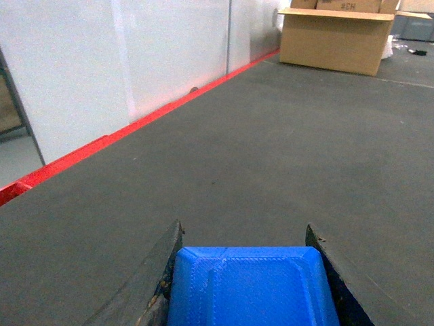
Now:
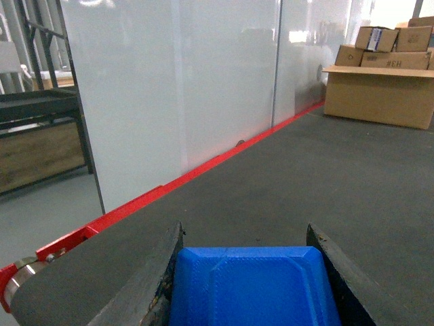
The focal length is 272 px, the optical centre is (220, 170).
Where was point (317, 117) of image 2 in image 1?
[273, 65]
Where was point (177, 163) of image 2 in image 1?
[123, 110]
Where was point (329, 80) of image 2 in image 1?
[284, 24]
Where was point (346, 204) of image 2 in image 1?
[301, 144]
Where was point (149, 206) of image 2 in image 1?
[93, 156]
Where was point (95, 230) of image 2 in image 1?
[28, 185]
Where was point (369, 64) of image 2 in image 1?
[324, 7]
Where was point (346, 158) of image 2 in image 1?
[300, 103]
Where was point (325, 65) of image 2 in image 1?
[280, 8]
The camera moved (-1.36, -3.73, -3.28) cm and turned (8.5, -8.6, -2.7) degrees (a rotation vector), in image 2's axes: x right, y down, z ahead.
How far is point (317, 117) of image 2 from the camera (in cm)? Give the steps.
Match in image 1: (273, 65)
Lens distortion: small
Without the rotation = (273, 65) rotated by (-8.5, 8.6, 2.7) degrees = (318, 109)
Disparity in y = 109 − 117 = -8 px, too small to triangulate
Estimated depth ≈ 139.1 cm
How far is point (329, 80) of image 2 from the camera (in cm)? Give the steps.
Match in image 1: (284, 24)
Lens distortion: small
Without the rotation = (284, 24) rotated by (-8.5, 8.6, 2.7) degrees = (329, 71)
Disparity in y = 71 − 80 = -9 px, too small to triangulate
Estimated depth ≈ 135.3 cm
